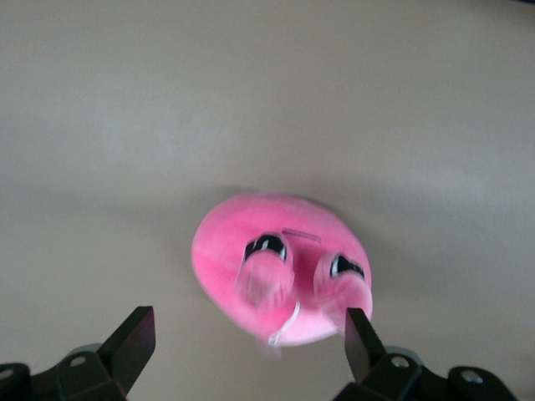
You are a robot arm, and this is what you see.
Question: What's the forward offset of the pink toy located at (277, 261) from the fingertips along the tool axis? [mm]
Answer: 63

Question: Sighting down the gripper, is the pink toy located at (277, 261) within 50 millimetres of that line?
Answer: yep

